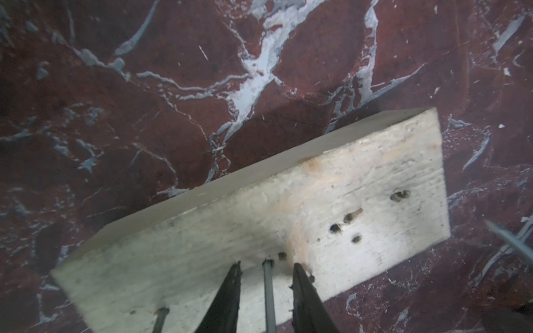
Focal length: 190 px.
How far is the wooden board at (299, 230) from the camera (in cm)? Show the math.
Real size ≈ 19.8 cm
Endpoints: (84, 319), (443, 171)
Size in the image = sqrt((443 - 84)^2 + (319 - 171)^2) = 388 px
Depth = focal length * real size / size in the image = 190 * 19.8 / 388 = 9.7 cm
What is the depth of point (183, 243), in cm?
8.9
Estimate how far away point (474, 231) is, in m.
0.17
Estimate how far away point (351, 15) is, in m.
0.12
